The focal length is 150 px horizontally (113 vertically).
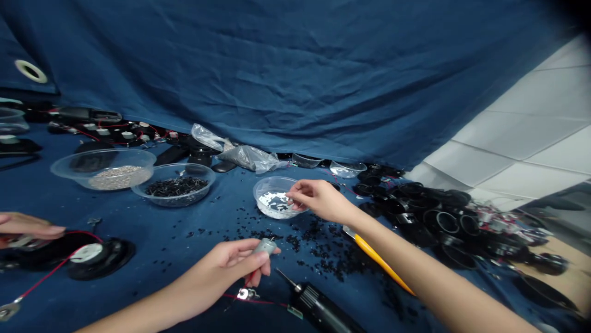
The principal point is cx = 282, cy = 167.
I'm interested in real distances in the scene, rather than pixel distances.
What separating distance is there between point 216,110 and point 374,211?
2.059 ft

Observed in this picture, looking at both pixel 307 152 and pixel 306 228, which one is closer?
pixel 306 228

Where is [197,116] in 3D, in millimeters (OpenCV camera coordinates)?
(-289, -230, 503)

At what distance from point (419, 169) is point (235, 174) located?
72.7cm

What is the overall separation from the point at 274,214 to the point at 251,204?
6.6 centimetres

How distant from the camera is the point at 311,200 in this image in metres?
0.240

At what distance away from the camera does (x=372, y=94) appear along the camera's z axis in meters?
0.426

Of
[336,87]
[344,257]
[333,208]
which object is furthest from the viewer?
[336,87]

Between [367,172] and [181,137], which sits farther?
[367,172]

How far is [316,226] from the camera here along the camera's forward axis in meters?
0.329

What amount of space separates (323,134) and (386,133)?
215 millimetres

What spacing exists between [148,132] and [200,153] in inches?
9.60

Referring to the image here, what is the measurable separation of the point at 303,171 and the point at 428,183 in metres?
0.511

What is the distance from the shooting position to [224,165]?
0.478 metres

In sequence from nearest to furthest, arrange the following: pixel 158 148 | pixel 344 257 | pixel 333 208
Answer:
1. pixel 333 208
2. pixel 344 257
3. pixel 158 148

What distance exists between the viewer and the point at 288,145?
555mm

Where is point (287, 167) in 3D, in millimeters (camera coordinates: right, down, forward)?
(22, 2, 543)

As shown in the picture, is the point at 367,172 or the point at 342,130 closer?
the point at 342,130

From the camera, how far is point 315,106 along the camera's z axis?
455 mm

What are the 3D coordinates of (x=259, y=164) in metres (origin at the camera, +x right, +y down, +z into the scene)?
(-0.066, -0.011, 0.430)

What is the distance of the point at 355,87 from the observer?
0.415 metres

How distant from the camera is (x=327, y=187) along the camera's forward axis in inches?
9.42

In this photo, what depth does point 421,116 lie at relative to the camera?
459mm
